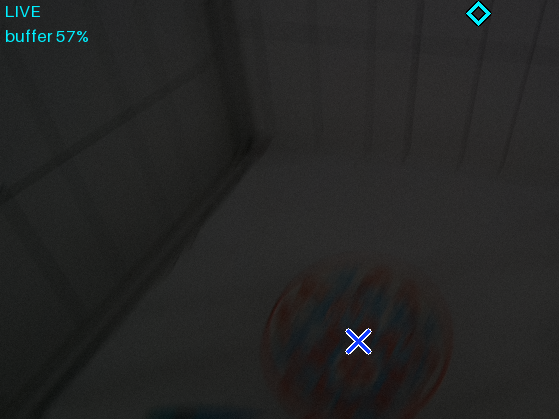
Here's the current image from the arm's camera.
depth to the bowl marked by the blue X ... 27 cm
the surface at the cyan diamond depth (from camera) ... 39 cm
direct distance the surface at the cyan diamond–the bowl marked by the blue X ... 36 cm
